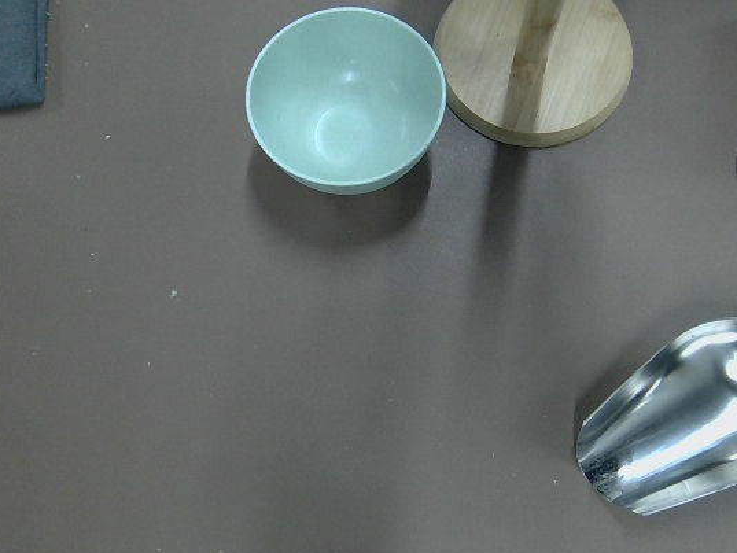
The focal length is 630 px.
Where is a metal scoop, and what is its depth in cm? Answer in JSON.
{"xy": [722, 405], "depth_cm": 40.5}
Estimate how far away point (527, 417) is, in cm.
43.1
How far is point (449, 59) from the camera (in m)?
0.48
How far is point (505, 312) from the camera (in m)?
0.45
